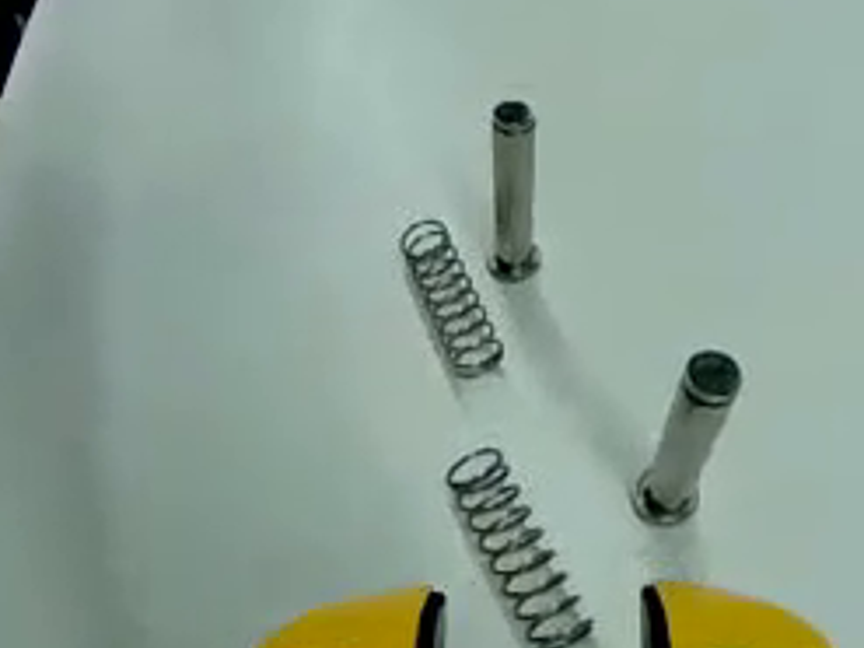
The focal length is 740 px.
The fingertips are 4.0 centimetres off the table.
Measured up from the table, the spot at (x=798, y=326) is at 0.0 centimetres.
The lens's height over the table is 17.3 centimetres.
